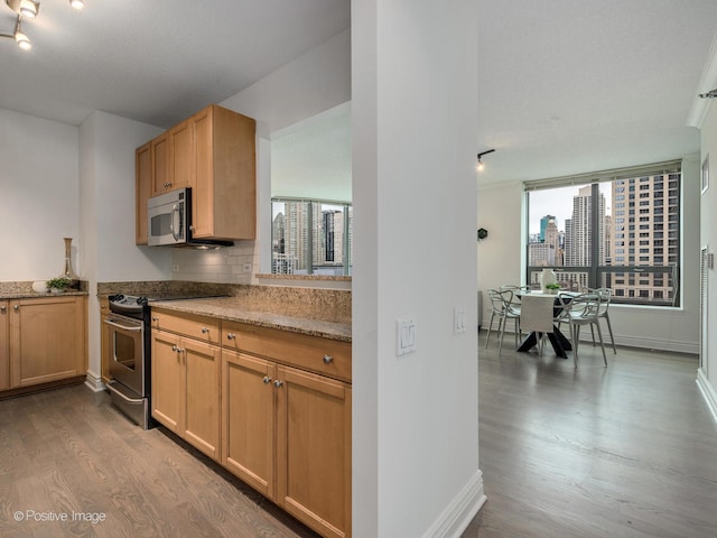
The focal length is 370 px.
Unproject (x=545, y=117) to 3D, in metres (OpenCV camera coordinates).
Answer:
(1.79, -1.46, 3.57)

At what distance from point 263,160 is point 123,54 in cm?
112

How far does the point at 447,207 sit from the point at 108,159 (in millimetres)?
3460

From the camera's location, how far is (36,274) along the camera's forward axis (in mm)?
3617

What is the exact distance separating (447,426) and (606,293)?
4426 mm

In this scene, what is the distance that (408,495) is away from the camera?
1.35 m

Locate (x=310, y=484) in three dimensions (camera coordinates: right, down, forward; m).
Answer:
(-0.20, 0.89, 1.54)

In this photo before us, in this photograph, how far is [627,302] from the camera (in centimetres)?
557

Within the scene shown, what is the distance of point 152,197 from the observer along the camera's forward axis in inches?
133

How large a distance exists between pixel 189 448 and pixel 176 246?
1.79m

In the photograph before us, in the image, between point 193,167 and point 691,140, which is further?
point 691,140

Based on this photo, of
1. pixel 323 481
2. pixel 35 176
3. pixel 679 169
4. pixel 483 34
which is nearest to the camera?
pixel 323 481

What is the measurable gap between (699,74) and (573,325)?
109 inches

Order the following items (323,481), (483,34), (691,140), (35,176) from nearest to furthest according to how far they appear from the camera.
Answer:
(323,481) < (483,34) < (35,176) < (691,140)

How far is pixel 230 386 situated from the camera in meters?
1.96

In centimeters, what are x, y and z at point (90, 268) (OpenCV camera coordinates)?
(-260, -1, 360)

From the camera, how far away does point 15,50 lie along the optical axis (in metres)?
2.50

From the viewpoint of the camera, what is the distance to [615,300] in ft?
18.6

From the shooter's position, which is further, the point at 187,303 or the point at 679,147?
the point at 679,147

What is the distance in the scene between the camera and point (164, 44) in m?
2.41

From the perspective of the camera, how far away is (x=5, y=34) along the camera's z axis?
231cm

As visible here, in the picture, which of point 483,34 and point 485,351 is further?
point 485,351

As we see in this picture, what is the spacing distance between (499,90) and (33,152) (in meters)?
4.32
